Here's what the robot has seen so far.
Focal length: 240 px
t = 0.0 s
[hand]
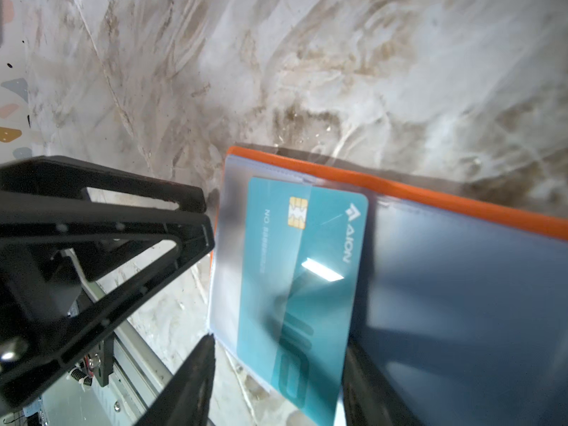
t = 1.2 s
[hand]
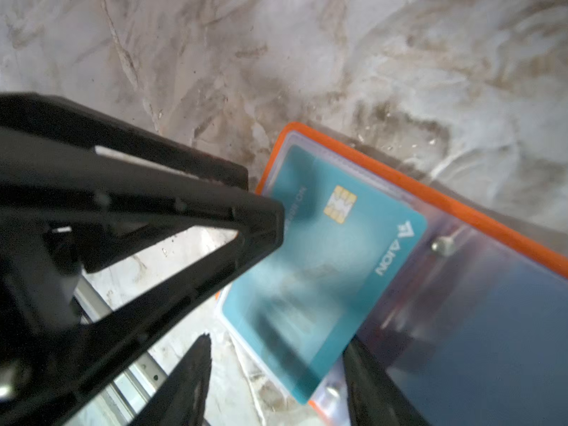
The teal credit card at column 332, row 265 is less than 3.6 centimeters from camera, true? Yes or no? No
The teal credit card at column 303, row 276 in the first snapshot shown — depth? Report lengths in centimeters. Looks like 9 centimeters.
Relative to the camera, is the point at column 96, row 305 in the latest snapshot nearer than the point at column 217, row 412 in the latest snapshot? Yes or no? No
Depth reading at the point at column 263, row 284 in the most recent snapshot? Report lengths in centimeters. Its depth is about 10 centimeters.
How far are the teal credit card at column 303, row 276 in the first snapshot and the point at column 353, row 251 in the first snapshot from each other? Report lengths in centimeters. Close to 2 centimeters.
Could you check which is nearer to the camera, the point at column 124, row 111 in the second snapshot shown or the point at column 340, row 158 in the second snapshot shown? The point at column 340, row 158 in the second snapshot shown, I think.
